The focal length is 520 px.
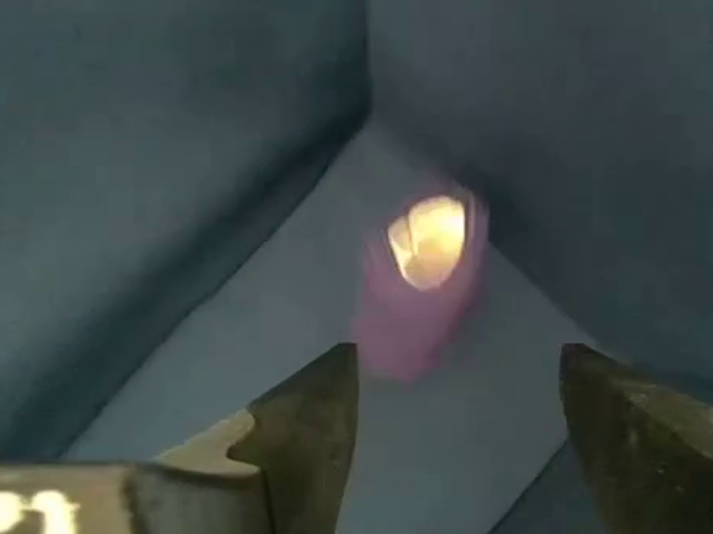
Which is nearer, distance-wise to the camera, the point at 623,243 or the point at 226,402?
the point at 623,243

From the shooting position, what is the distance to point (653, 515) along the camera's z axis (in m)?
0.07

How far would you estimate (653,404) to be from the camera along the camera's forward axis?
71 mm

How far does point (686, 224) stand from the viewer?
0.486 ft

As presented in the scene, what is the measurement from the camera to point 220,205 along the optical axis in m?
0.23

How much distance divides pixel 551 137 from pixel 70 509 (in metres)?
0.17

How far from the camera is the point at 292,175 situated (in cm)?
25.5

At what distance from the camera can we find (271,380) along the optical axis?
0.28 m

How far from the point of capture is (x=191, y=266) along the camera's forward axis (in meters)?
0.24

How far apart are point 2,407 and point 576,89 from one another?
9.08 inches

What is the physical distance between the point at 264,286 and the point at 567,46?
0.20 m

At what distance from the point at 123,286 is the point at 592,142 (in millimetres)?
182

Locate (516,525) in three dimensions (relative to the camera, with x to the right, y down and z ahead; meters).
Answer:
(0.085, 0.138, 0.262)

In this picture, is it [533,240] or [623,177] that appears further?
[533,240]

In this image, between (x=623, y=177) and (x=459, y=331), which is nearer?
(x=623, y=177)

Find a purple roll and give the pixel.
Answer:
[417,290]

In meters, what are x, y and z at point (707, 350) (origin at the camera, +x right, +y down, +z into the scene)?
(0.141, 0.034, 0.190)

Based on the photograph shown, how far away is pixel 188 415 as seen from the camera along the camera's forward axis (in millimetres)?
281
